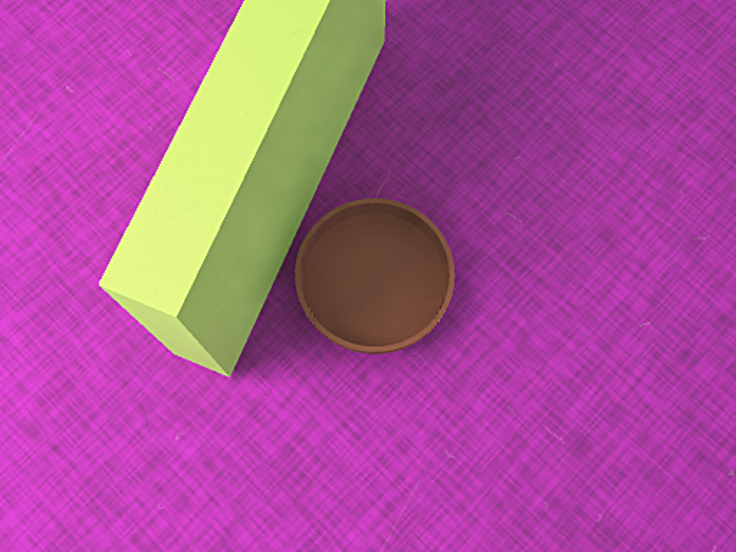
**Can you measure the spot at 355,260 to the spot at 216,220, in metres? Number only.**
0.109

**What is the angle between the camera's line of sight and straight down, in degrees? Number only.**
16

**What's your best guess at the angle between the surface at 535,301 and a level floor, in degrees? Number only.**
0

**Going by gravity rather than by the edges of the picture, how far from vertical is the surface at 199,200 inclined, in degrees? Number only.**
90

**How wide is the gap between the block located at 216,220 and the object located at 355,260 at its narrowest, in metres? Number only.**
0.007

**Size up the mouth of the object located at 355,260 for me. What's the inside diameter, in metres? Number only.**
0.059

